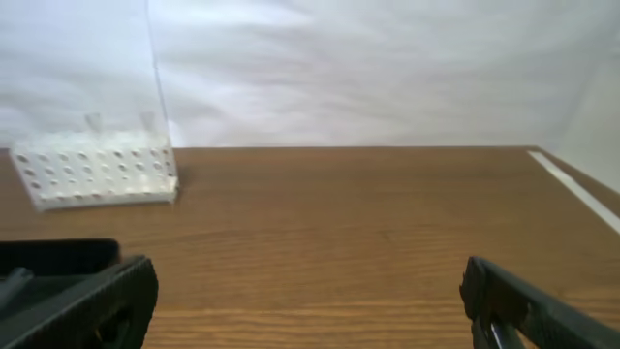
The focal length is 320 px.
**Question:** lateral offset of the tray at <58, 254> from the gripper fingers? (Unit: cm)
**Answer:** 26.4 cm left

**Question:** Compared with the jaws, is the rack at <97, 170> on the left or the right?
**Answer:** left

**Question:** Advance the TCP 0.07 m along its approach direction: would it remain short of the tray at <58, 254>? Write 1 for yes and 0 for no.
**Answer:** 1

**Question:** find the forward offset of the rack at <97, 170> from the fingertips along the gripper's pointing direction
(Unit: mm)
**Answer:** 268 mm

